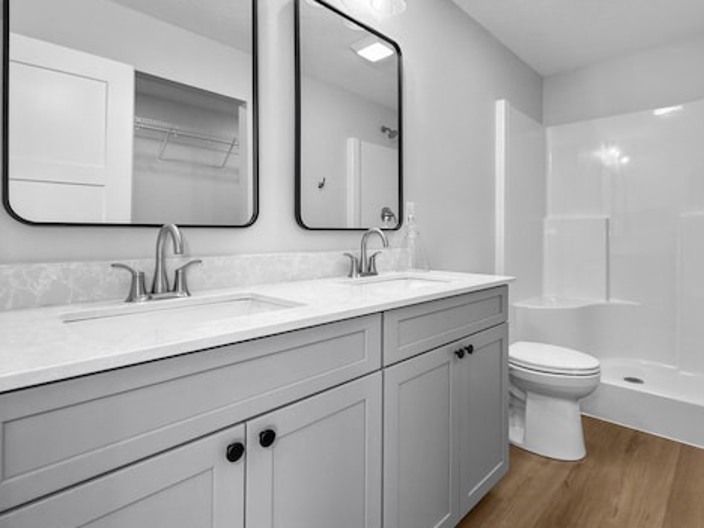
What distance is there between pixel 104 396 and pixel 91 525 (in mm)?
190

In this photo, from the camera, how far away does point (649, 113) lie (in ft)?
8.45

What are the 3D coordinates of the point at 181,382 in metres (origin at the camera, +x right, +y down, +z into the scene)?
(-0.28, 0.20, 0.75)

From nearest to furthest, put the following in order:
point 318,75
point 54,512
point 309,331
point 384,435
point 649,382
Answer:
point 54,512
point 309,331
point 384,435
point 318,75
point 649,382

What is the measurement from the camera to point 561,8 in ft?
7.09

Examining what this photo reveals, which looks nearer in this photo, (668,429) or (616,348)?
(668,429)

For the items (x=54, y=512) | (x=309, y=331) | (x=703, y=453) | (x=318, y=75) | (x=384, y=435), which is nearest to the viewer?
(x=54, y=512)

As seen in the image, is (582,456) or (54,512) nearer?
(54,512)

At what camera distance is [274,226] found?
147cm

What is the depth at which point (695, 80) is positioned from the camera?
240cm

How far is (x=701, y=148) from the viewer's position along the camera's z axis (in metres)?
2.38

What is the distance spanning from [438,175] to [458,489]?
4.67 ft

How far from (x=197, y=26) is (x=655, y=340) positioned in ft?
10.2

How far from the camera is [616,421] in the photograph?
2.28 m

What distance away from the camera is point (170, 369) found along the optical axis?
736 mm

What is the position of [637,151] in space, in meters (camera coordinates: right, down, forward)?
(2.03, -0.80, 2.65)

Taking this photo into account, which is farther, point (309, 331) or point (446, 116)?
point (446, 116)

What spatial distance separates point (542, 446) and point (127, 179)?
207 cm

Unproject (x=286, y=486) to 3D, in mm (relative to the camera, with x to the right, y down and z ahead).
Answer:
(-128, 459, 908)

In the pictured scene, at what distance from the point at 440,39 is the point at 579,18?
3.14 feet

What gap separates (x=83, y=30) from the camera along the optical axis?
1.09 metres

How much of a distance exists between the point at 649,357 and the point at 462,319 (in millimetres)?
2108

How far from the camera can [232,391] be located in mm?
818
